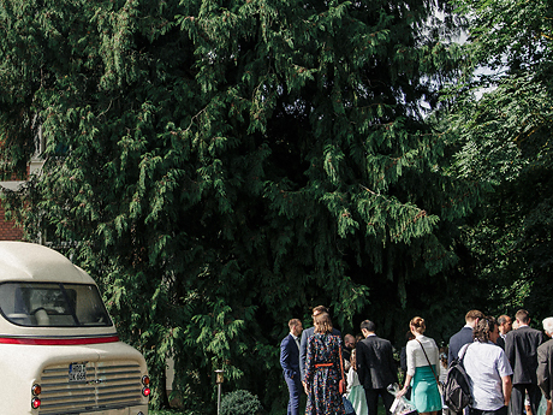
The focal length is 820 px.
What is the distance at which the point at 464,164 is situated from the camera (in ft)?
46.5

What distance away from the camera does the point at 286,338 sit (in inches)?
516

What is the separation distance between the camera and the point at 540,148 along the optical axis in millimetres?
15220

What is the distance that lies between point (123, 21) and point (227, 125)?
2530mm

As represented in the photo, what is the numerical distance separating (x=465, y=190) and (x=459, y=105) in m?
1.84

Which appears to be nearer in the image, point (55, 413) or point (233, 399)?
point (55, 413)

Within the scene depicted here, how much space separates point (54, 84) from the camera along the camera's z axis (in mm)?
14964

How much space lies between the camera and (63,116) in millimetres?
14060

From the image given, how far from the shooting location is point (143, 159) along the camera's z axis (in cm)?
1380

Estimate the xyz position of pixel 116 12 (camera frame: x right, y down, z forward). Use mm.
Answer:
(-2782, -3396, 14086)

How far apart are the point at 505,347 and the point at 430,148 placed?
431 cm

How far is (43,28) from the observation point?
1400 centimetres

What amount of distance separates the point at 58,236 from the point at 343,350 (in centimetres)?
579

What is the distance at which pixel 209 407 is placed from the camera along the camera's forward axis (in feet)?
49.6

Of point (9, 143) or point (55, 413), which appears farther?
point (9, 143)

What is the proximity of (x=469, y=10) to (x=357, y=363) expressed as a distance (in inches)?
274

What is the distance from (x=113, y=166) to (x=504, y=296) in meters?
9.41

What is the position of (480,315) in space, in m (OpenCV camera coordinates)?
(2.35, 1.27, 10.19)

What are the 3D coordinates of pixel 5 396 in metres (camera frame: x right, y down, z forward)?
(-3.13, 2.20, 9.25)

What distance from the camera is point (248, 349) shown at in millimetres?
14427
